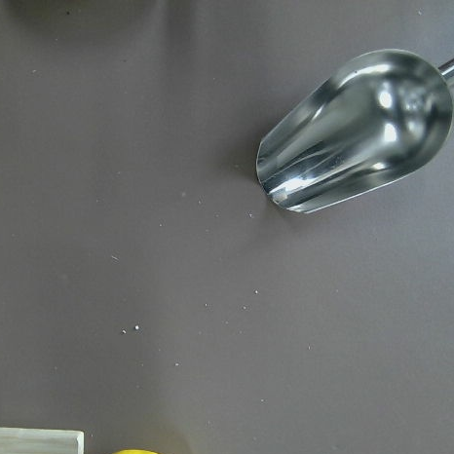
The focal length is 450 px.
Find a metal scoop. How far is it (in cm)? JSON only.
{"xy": [376, 121], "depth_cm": 33.3}
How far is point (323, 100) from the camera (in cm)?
34.5
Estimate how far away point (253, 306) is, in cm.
37.1
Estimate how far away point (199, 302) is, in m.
0.372
